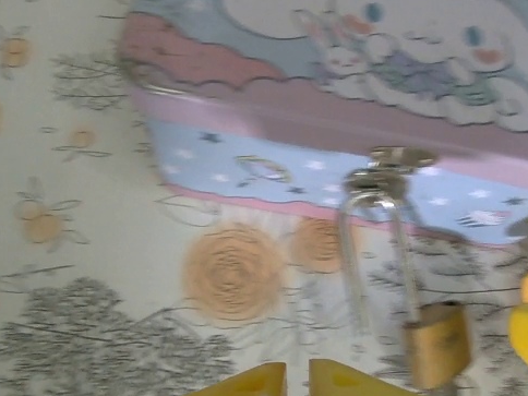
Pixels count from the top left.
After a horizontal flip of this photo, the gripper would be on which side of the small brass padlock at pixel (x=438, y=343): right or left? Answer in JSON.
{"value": "right"}
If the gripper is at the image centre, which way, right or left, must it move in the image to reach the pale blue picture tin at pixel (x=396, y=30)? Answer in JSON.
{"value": "right"}
